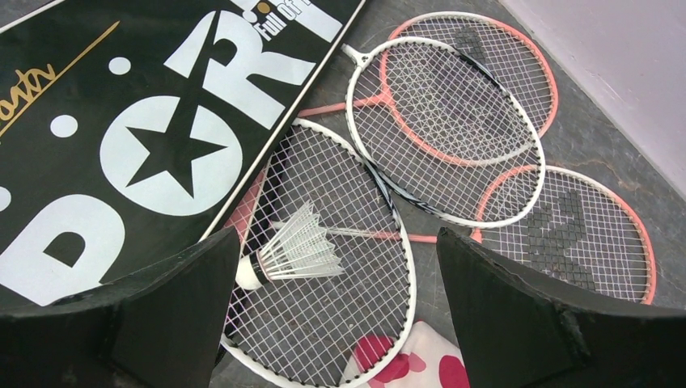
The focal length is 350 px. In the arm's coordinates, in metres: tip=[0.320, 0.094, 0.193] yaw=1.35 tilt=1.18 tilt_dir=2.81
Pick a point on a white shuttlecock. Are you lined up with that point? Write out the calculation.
White shuttlecock: pixel (296, 256)
Where the gripper would land if it went straight down: (299, 259)
Error right in the image ≈ -0.003 m
Error up in the image ≈ 0.002 m
Image right, in the arm's axes = (cos(yaw), sin(yaw)) = (cos(1.35), sin(1.35)) = (0.219, 0.976)
Image up, in the arm's axes = (-sin(yaw), cos(yaw)) = (-0.976, 0.219)
Move = error right × image right + error up × image up = -0.003 × (0.219, 0.976) + 0.002 × (-0.976, 0.219) = (-0.003, -0.002) m
New position = tip + move = (0.320, 0.094) + (-0.003, -0.002) = (0.317, 0.092) m
Length of the move = √((-0.003)² + (-0.002)²) = 0.004 m
Lined up (within 0.02 m)? 0.004 < 0.02, so yes
